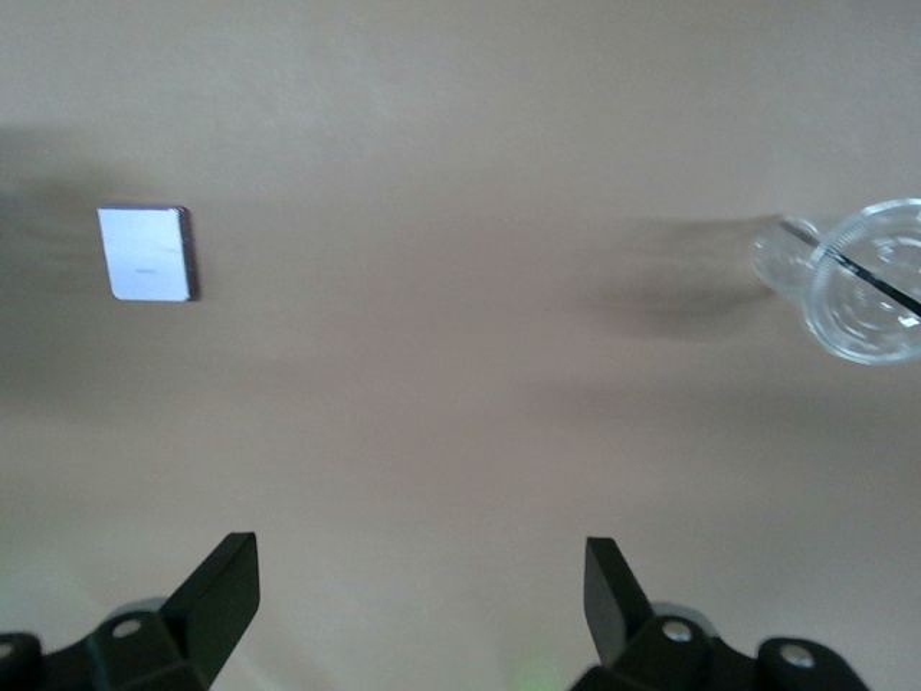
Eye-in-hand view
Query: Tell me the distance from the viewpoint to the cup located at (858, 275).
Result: ~33 centimetres
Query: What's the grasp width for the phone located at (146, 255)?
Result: ~8 centimetres
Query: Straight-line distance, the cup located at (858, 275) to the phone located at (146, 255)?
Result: ~56 centimetres
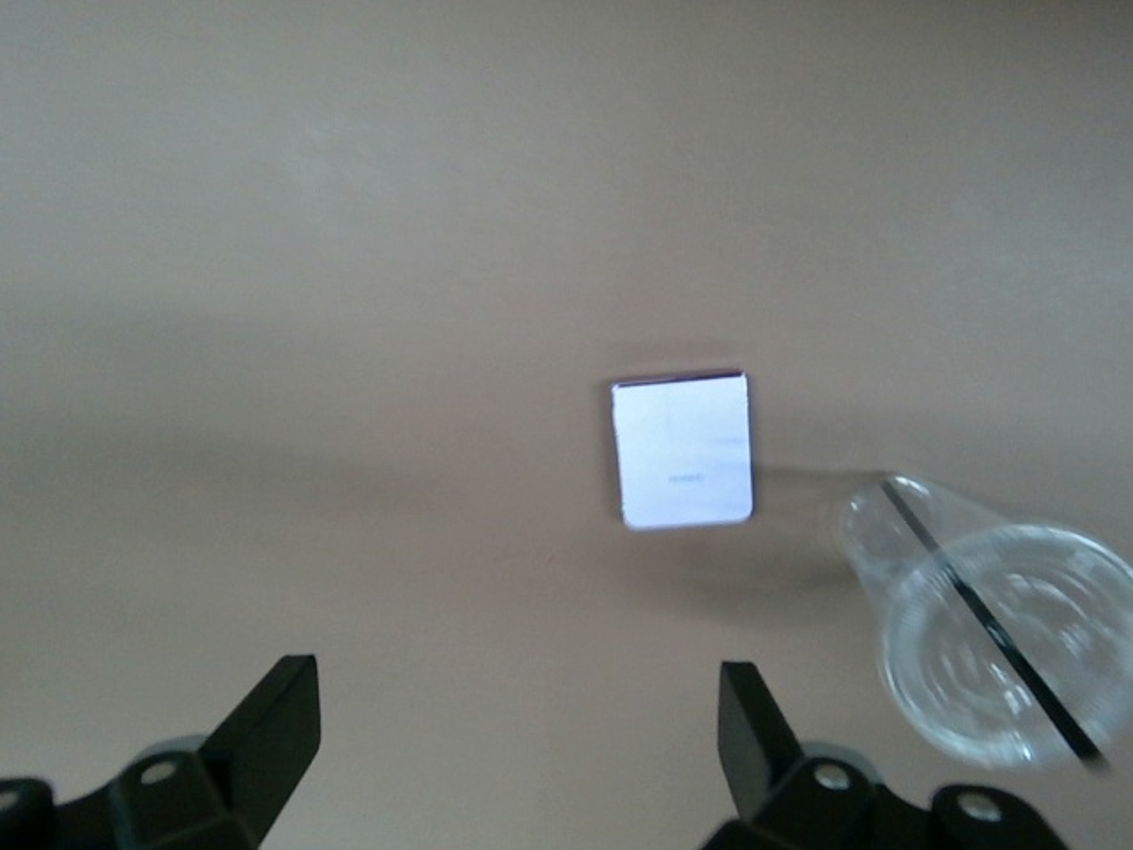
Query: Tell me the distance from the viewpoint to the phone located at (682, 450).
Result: ~39 centimetres
